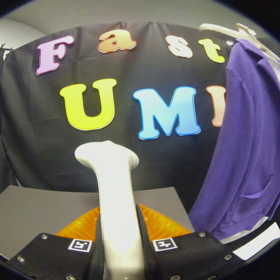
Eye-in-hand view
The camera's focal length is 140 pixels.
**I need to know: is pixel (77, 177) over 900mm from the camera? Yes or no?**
no

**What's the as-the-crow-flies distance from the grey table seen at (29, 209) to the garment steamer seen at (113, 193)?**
275mm

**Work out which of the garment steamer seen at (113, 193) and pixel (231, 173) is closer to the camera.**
the garment steamer seen at (113, 193)

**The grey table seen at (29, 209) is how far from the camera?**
203mm

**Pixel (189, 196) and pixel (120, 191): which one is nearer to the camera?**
pixel (120, 191)

